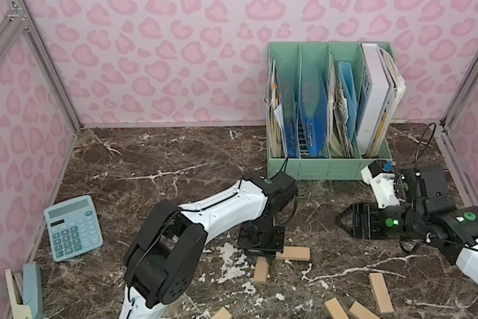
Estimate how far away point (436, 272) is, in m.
0.919
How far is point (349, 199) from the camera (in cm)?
105.9
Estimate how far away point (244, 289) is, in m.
0.899
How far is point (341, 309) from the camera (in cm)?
85.9
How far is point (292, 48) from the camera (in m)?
1.045
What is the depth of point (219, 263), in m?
0.943
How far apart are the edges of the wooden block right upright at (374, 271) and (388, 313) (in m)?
0.093
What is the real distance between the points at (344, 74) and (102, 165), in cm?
73.0
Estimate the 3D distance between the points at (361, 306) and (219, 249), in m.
0.353
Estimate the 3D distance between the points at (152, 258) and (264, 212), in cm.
23.2
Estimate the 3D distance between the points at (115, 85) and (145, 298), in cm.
76.4
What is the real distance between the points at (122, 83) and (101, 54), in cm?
10.5
